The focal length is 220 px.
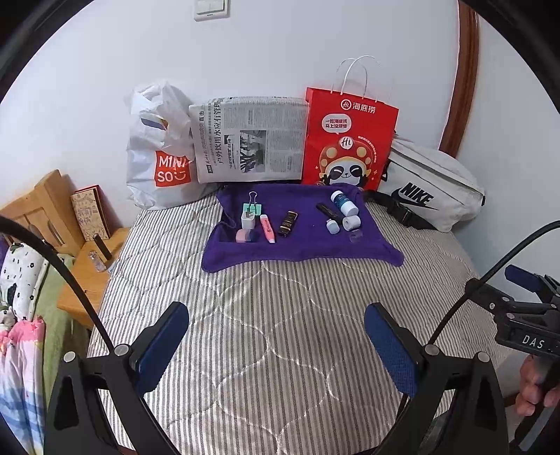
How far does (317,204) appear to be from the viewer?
50.8 cm

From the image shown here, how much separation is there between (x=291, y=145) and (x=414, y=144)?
0.332 meters

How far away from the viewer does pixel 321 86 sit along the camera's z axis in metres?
0.432

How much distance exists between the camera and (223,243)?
1.217 ft

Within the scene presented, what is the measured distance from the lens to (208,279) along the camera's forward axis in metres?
0.364

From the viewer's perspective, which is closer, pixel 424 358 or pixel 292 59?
pixel 424 358

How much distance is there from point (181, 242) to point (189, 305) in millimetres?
152

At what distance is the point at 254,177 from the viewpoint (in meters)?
0.496

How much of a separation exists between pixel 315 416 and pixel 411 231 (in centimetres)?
48.2

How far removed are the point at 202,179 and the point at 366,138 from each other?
399mm

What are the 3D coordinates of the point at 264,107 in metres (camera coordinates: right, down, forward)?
(-0.026, -0.298, 0.402)

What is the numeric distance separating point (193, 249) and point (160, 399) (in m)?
0.289

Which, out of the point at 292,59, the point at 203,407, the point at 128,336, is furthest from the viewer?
the point at 292,59

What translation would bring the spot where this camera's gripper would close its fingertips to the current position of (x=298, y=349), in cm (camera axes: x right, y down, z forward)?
(3.3, 11.9, 15.1)

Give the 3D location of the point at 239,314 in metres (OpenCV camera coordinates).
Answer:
(-0.057, 0.112, 0.319)

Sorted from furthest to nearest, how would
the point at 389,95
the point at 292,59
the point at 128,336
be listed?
the point at 389,95, the point at 292,59, the point at 128,336

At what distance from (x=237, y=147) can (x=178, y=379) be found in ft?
1.537

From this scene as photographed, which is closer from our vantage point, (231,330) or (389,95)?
(231,330)

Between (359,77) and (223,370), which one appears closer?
(223,370)

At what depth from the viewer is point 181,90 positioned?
1.342 ft

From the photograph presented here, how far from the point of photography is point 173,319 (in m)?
0.088

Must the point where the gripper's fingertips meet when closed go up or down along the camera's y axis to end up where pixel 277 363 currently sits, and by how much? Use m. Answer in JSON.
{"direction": "down", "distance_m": 0.134}

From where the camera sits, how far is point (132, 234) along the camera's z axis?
0.429 metres

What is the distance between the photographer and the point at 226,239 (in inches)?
15.78

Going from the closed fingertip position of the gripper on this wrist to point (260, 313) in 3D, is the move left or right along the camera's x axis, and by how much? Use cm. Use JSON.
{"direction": "left", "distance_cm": 2.5}

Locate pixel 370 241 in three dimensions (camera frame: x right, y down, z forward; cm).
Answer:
(18.7, -0.3, 39.6)

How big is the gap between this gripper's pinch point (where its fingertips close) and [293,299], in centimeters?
22.2
